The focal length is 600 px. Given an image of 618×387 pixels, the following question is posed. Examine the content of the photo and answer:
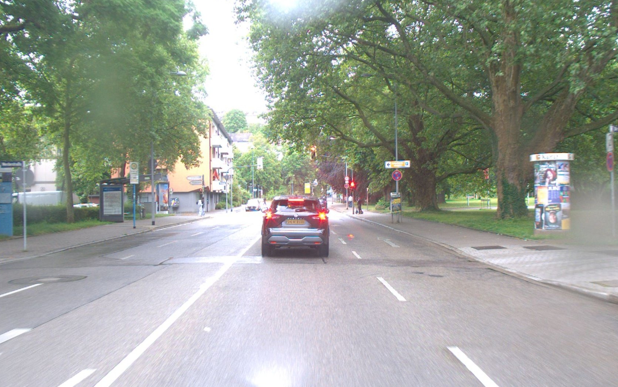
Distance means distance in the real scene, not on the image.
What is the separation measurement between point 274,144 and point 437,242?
27.9 meters

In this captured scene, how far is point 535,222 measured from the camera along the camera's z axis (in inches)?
1025

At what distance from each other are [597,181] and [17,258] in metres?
38.8

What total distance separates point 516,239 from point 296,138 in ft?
99.5

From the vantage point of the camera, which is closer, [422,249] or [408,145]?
[422,249]

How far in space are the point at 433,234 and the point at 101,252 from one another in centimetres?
1326

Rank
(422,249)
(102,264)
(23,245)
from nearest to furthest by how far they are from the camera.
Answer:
(102,264) < (422,249) < (23,245)

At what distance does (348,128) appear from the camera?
55.3 meters

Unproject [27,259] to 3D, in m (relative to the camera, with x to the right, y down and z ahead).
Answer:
(-8.31, 1.85, 17.62)

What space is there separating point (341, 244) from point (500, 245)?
5194 mm

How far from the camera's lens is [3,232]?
80.0 ft

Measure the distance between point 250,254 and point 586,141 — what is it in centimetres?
2732

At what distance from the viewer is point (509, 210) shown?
28278 millimetres

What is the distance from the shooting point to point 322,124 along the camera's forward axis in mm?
51418

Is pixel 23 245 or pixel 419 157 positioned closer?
pixel 23 245

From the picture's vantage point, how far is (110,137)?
136 feet

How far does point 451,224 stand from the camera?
30862 mm

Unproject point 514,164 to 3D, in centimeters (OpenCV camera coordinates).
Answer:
(970, -129, 2800)

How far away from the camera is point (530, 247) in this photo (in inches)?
715

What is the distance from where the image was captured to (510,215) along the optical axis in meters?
28.2

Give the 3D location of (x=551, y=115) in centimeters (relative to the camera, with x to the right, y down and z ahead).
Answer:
(1180, -360, 2884)

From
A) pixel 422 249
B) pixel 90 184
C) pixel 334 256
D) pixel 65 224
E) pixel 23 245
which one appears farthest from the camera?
pixel 90 184

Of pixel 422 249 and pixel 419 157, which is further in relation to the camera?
pixel 419 157
